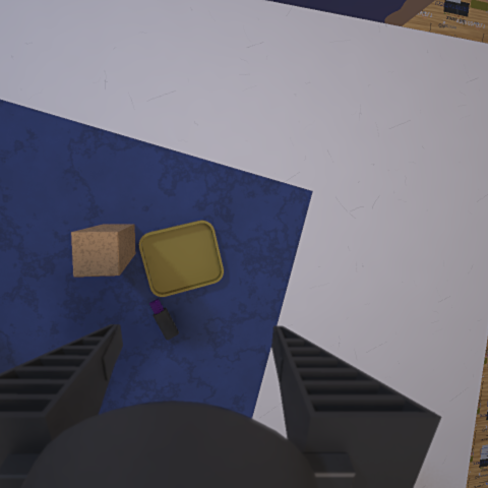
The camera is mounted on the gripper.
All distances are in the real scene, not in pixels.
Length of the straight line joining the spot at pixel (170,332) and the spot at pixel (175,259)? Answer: 9.1 cm.
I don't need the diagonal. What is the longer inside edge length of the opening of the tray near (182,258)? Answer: 8.6 cm.
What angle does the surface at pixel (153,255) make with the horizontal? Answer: 0°.
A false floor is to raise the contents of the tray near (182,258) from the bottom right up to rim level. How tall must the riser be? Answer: 1.1 cm.
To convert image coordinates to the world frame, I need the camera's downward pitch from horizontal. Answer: 75°.
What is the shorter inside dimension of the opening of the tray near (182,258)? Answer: 7.4 cm.
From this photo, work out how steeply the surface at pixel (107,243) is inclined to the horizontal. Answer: 0°.
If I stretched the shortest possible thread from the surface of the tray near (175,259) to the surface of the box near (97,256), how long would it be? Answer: 0.6 cm.
